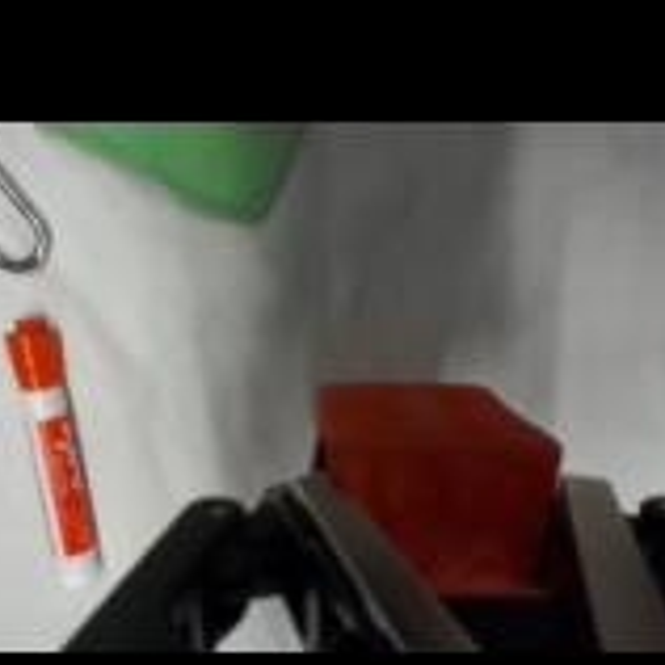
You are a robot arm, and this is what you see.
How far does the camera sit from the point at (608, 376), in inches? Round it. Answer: 9
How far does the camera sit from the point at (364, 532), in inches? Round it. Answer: 3
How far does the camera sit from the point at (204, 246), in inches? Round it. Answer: 8
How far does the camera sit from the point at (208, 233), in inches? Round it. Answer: 8
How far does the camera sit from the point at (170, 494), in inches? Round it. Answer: 9
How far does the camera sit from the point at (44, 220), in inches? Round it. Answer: 8
